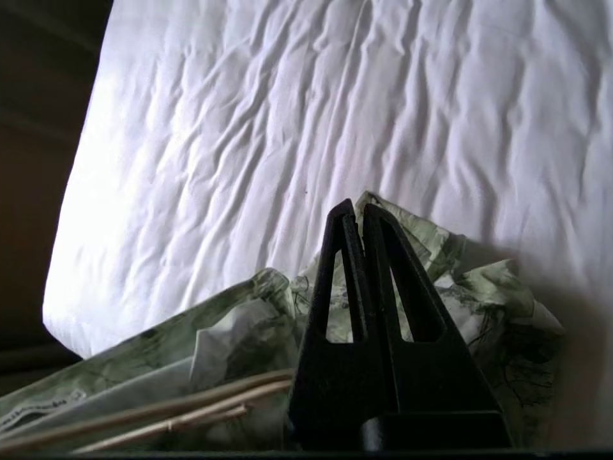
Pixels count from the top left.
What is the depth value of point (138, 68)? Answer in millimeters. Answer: roughly 738 millimeters
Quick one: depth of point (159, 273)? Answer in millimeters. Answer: roughly 629 millimeters
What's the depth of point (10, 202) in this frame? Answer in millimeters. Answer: roughly 1417 millimeters
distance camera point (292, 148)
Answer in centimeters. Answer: roughly 52.6 centimeters
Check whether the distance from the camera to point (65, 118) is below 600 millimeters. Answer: no
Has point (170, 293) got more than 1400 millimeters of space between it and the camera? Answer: no
